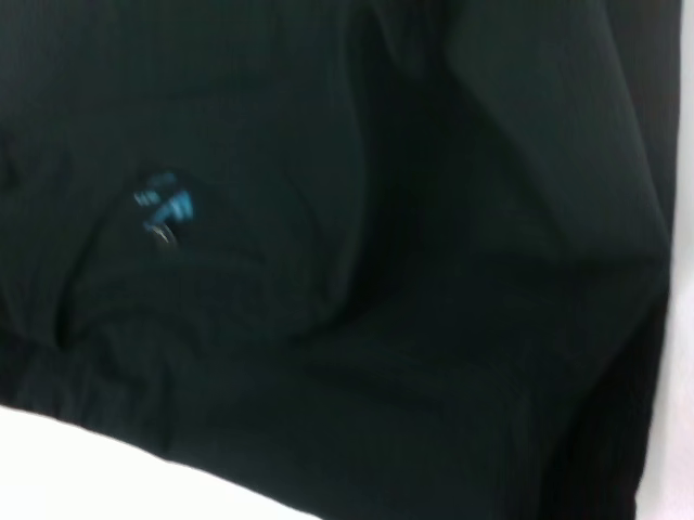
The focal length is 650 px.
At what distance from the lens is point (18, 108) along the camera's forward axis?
1.329ft

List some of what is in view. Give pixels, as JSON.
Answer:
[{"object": "label", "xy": [164, 205]}, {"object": "shirt", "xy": [412, 325]}]

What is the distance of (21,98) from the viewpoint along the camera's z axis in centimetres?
40.4

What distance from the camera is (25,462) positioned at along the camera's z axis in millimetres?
403
